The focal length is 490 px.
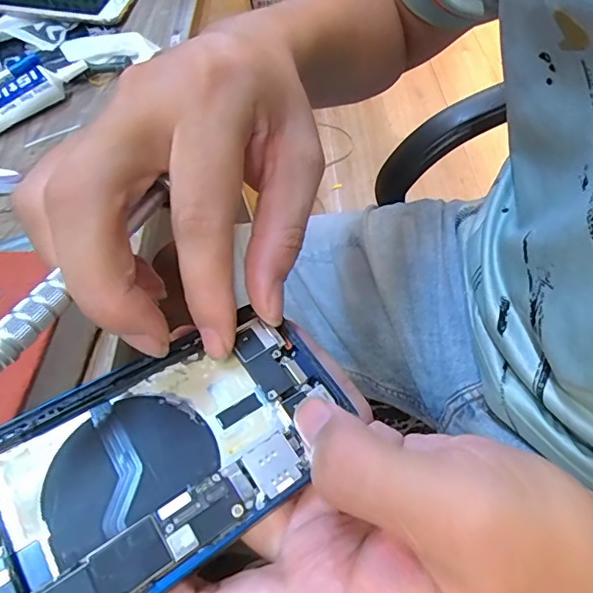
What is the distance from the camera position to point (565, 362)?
29.0cm

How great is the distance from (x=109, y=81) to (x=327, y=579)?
42.4 cm

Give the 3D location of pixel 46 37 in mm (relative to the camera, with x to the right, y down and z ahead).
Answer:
(-240, -252, 474)

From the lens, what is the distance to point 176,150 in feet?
0.55

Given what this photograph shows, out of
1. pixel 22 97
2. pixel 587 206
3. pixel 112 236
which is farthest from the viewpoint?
pixel 22 97

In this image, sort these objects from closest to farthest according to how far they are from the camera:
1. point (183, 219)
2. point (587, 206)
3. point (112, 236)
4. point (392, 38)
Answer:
1. point (112, 236)
2. point (183, 219)
3. point (587, 206)
4. point (392, 38)

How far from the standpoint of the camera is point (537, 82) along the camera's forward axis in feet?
0.91

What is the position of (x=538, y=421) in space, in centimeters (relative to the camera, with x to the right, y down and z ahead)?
(17.1, 8.7, 33.9)

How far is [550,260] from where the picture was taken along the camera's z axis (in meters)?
0.29

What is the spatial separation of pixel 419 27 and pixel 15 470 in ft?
1.31

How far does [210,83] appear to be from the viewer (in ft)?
0.54

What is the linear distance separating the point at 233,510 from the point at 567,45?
27.0cm

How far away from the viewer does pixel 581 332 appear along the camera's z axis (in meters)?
0.27

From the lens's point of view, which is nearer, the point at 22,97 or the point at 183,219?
the point at 183,219

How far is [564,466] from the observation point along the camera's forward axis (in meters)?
0.33

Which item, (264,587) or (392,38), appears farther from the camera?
(392,38)

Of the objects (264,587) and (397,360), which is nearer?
(264,587)

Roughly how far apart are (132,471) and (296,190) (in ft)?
0.38

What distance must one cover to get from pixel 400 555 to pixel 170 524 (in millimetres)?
70

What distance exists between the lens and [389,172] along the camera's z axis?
1.807 ft

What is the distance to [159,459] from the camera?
0.18 m

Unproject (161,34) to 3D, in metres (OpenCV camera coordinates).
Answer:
(-0.129, -0.253, 0.461)

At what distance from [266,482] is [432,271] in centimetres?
32.4
